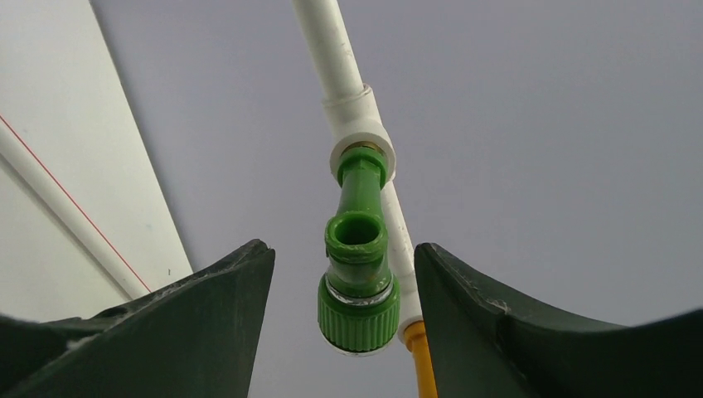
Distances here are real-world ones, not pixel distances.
Question: Can you measure the point at (344, 153) to the point at (368, 50)?
Answer: 50.8 centimetres

Question: Can you measure the point at (77, 151) to the point at (359, 202)?
Answer: 53.7 centimetres

Question: Can you measure the point at (77, 284) to the point at (74, 279)?
Answer: 0.8 centimetres

Question: Which sits in front relative to the camera, the point at (77, 151) or the point at (74, 279)?
Answer: The point at (74, 279)

Question: What's farther from the viewpoint: the point at (368, 50) or the point at (344, 153)?
Answer: The point at (368, 50)

Question: Tell me which of the point at (359, 202) and the point at (77, 284) is more distant from the lens.
Answer: The point at (77, 284)

Question: Distance of the point at (615, 207) from the lens?
Answer: 63.2 centimetres

